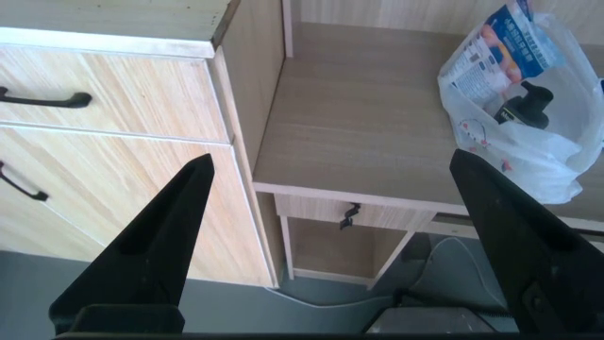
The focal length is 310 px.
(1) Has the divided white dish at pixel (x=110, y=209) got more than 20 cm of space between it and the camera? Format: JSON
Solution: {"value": null}
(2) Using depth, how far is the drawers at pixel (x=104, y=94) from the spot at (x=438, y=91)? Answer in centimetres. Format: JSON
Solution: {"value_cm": 58.3}
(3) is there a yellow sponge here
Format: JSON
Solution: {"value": false}
